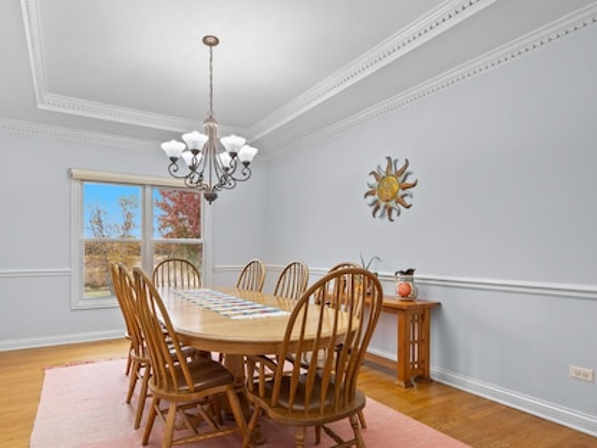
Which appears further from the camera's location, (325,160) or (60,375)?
(325,160)

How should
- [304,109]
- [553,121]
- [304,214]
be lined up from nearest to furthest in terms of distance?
1. [553,121]
2. [304,109]
3. [304,214]

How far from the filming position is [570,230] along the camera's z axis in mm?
2603

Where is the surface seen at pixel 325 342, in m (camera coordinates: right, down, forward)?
(0.11, 0.51, 1.67)

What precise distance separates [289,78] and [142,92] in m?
1.41

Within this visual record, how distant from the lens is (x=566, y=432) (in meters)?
2.40

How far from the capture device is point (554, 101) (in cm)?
273

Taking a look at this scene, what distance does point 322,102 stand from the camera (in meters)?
3.84

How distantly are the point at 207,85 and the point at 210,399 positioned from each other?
272 centimetres

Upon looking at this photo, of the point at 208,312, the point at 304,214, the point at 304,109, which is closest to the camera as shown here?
the point at 208,312

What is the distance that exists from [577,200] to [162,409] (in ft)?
9.53

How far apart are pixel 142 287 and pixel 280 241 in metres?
3.70

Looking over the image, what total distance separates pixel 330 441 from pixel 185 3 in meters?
2.74

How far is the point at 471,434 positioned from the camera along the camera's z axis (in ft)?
7.62

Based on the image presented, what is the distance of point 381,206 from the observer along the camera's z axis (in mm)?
3893

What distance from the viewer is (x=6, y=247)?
3.90 meters

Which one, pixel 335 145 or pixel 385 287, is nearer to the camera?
pixel 385 287

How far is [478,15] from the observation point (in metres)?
2.58

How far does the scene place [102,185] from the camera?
4572 millimetres

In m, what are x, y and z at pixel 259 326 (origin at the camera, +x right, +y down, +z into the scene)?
(-0.20, 0.50, 1.86)

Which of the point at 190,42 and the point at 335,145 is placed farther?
the point at 335,145

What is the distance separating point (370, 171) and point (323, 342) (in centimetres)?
264

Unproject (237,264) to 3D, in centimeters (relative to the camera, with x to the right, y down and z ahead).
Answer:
(-87, 58, 542)
